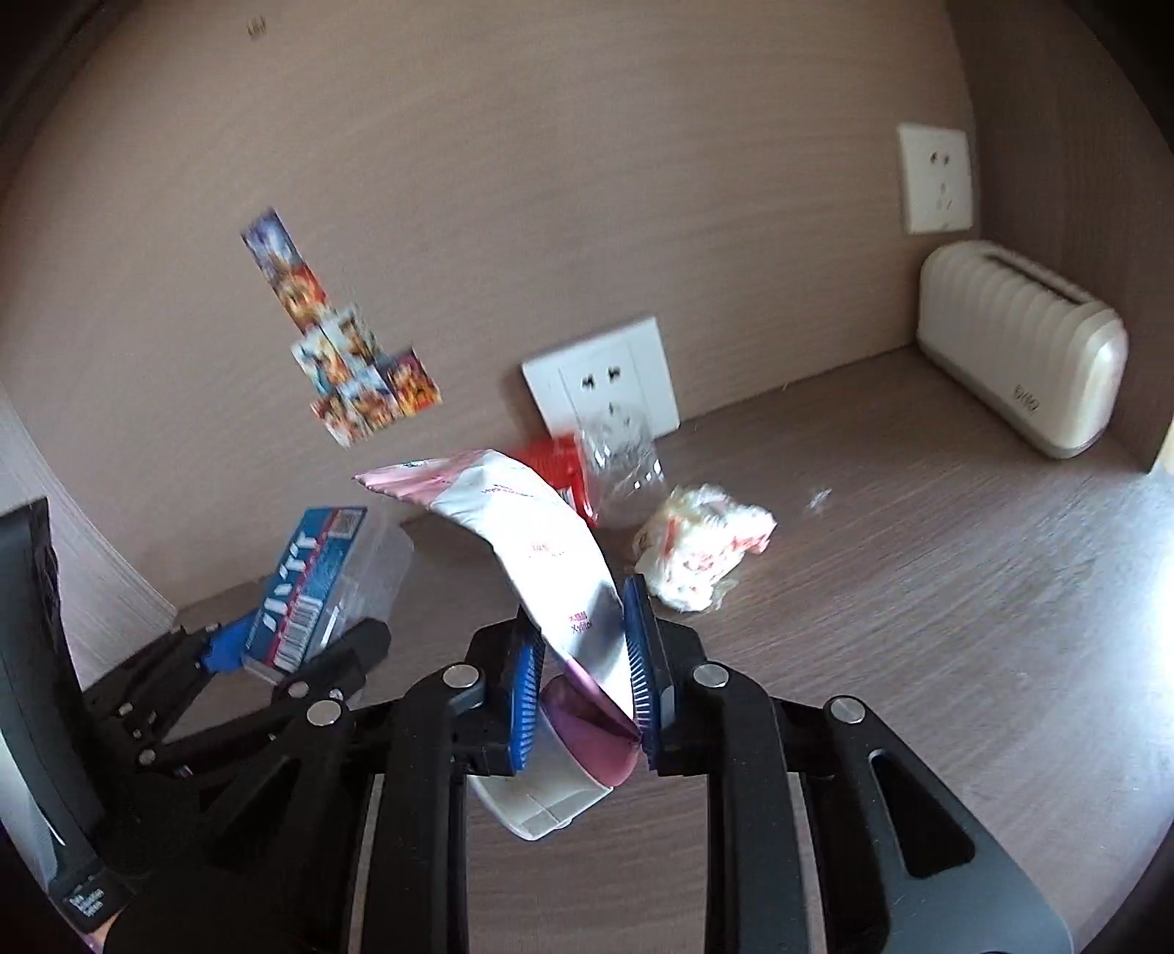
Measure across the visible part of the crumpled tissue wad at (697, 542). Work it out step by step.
Physical size ≈ 4.7 cm
Edges: (657, 508), (732, 572)
Size in the image = √((732 − 657)² + (572 − 508)²) = 99 px
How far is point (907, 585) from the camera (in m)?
0.175
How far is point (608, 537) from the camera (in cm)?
25.9
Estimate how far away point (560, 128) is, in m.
0.181
